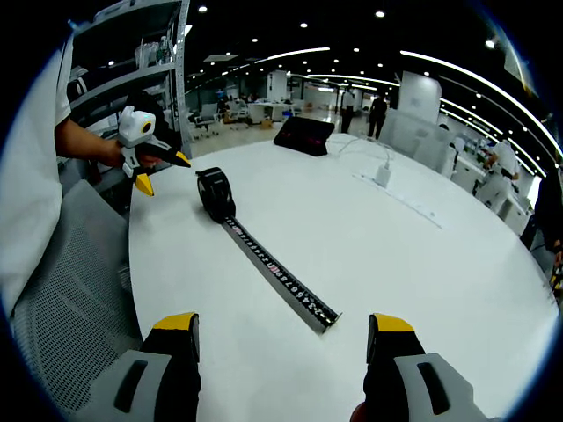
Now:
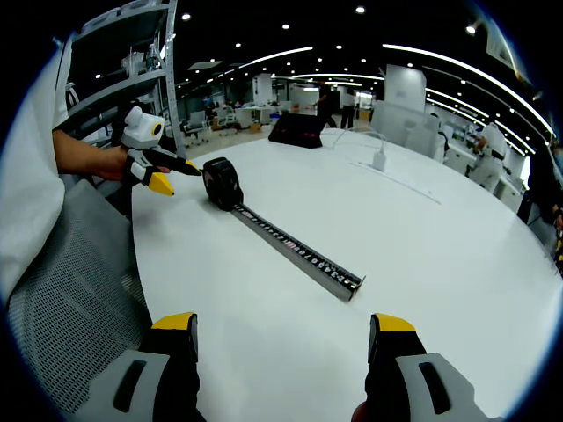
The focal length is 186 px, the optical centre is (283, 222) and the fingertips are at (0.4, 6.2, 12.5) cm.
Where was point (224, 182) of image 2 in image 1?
[216, 194]
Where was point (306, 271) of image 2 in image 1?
[286, 298]
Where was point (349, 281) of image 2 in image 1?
[325, 315]
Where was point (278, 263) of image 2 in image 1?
[259, 286]
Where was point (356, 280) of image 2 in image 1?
[333, 314]
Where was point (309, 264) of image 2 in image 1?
[288, 292]
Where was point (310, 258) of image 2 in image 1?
[291, 285]
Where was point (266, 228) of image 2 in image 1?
[253, 247]
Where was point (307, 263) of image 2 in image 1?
[287, 291]
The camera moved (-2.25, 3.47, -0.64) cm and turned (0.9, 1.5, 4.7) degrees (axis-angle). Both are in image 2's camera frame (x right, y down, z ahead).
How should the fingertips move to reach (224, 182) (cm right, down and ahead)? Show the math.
In image 1: (216, 194)
Lens distortion: small
Without the rotation = (216, 194) rotated by (-0.9, -1.5, -4.7) degrees = (209, 203)
Parallax in y = 203 − 182 = 21 px
Pixels from centre = 203 − 222 = -19 px
Depth = (focal length × move down − pixels from centre × move ahead) / parallax = (186 × 3.47 − (-19) × (-0.64)) / 21 = (645.42 − 12.16) / 21 = 633.26 / 21 = 30.2 cm
Right of the camera ≈ -9.9 cm
Down from the camera ≈ -6.8 cm
Offset = (right, down, depth) − fingertips = (-9.9, -6.8, 30.2) − (0.4, 6.2, 12.5) = (-10.3, -13.0, 17.7) cm
If I closed now, would that point be between the fingertips? no
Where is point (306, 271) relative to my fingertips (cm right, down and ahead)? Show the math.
In image 1: (286, 298)
Lens distortion: too large to triangulate
Depth by eye ≈ 20.9 cm
Right of the camera = (x − centre x) × depth / focal length = (306 − 283) × 20.9 / 186 = 2.6 cm
Down from the camera = (y − centre y) × depth / focal length = (271 − 222) × 20.9 / 186 = 5.5 cm
Offset = (right, down, depth) − fingertips = (2.6, 5.5, 20.9) − (0.4, 6.2, 12.5) = (2.2, -0.7, 8.4) cm
If I closed now, would that point be between the fingertips? no
